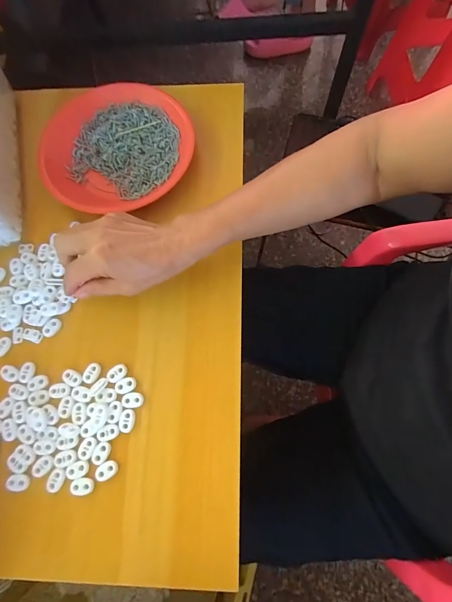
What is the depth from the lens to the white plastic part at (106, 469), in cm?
32.1
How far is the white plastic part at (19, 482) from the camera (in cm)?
32.3
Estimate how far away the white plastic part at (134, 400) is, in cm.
34.0
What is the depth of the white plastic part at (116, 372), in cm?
34.8
